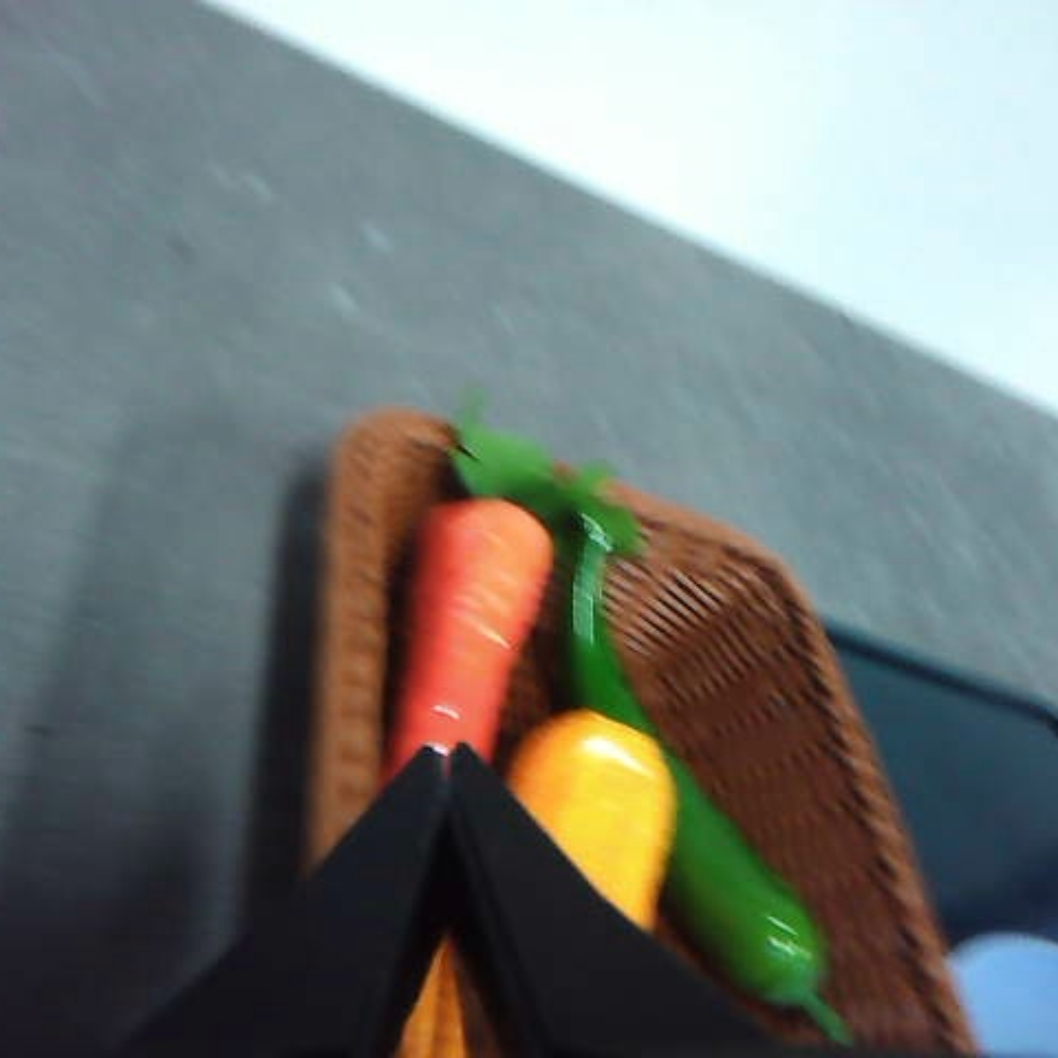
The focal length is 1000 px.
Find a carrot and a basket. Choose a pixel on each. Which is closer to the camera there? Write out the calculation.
Carrot: pixel (472, 629), depth ≈ 29.4 cm
Basket: pixel (739, 664), depth ≈ 38.2 cm
Depths: 29.4 < 38.2
Answer: carrot
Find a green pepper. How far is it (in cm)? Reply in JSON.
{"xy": [695, 884], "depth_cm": 30.5}
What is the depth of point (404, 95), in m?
0.680
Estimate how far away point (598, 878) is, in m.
0.261
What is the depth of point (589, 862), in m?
0.263
